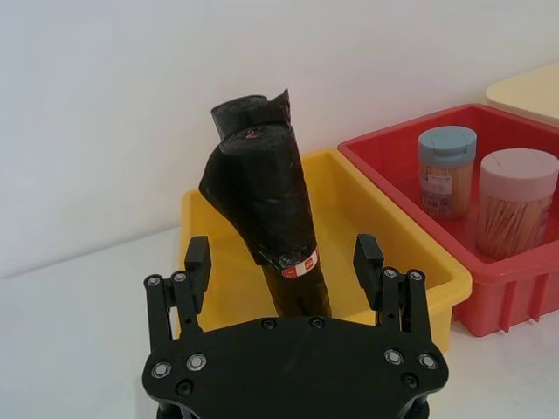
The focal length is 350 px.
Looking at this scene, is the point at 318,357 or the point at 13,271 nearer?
the point at 318,357

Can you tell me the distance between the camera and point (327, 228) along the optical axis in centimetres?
38.0

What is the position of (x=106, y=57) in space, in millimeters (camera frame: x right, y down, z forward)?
(-178, -160, 349)

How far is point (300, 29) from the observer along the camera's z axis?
37.4 cm

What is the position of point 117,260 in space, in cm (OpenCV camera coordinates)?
(-20.1, 5.8, 42.5)

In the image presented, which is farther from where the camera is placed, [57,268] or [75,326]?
[57,268]

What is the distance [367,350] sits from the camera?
102 mm

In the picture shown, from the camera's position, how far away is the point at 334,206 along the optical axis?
1.327 ft

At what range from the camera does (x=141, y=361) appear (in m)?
0.288

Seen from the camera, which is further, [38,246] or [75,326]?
[38,246]

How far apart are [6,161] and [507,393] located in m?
0.502

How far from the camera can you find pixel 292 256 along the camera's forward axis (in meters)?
0.220

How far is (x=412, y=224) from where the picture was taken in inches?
9.74

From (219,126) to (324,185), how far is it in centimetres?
16.8

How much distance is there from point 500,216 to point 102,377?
347mm

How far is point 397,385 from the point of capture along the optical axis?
0.304ft

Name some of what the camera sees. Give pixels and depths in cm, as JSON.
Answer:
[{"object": "bag", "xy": [267, 200], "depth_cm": 20.3}]

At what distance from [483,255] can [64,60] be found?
440 mm
